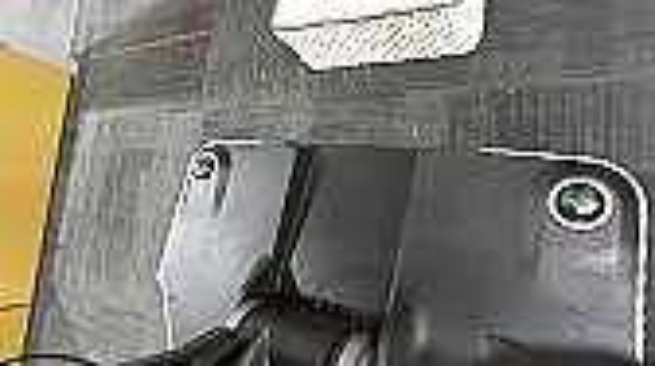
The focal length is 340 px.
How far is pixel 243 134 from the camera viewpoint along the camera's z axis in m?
0.940

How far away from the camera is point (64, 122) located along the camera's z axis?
1370 millimetres

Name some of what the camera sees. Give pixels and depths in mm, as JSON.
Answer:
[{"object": "basket", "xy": [387, 25], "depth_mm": 624}]

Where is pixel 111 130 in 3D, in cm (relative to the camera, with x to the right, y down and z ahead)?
(-74.8, -20.2, 122.6)

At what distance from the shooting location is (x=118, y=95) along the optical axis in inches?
48.32

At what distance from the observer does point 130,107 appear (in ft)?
3.893

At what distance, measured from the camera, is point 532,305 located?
0.341 meters

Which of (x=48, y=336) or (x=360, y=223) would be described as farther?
(x=48, y=336)

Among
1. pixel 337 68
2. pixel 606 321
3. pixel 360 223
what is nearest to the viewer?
pixel 606 321

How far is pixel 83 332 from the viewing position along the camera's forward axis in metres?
1.152

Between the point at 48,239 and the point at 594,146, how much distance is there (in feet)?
5.645

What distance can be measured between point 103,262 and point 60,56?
0.846m

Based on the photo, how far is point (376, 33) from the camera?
0.656 metres

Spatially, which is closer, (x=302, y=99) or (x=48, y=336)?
(x=302, y=99)

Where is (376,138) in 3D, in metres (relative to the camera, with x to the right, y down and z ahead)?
(0.130, -0.107, 0.759)

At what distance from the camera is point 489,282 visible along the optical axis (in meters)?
0.363

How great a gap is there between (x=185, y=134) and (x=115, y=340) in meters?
0.695

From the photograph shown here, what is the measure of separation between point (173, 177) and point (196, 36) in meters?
0.450
